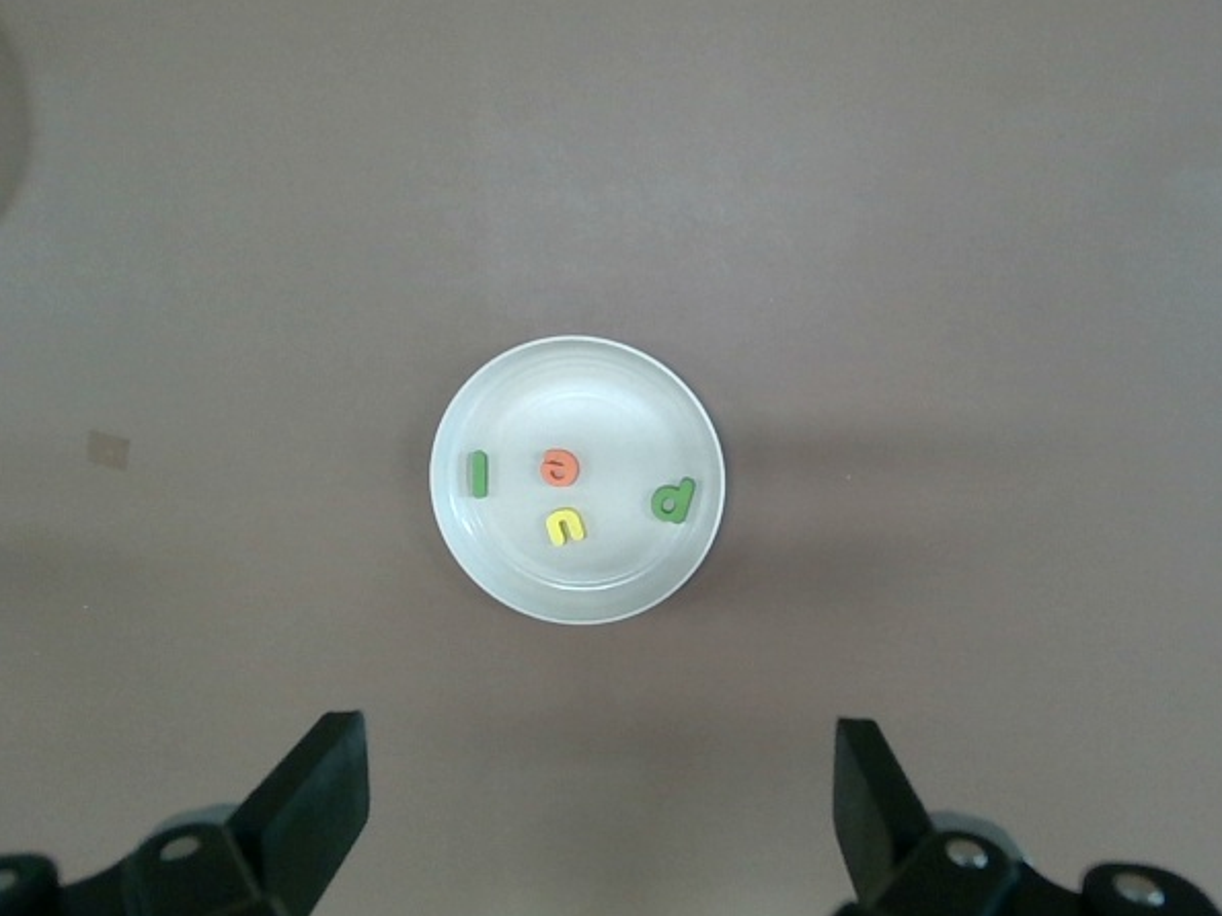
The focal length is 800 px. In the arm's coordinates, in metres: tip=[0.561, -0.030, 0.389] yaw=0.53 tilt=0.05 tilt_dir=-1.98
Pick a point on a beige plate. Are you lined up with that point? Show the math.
Beige plate: at (578, 391)
Spot straight below the gripper: (661, 449)
Error right in the picture ≈ -0.057 m
Error up in the picture ≈ 0.041 m
Picture right, in the arm's axes = (cos(yaw), sin(yaw)) = (cos(0.53), sin(0.53)) = (0.863, 0.506)
Picture up, in the arm's axes = (-sin(yaw), cos(yaw)) = (-0.506, 0.863)
Move = error right * picture right + error up * picture up = -0.057 * (0.863, 0.506) + 0.041 * (-0.506, 0.863) = (-0.070, 0.007) m
Target = tip + move = (0.561, -0.030) + (-0.070, 0.007) = (0.491, -0.023) m
Distance to move = sqrt((-0.070)^2 + 0.007^2) = 0.070 m
Lined up (within 0.02 m)? 0.070 >= 0.02, so no
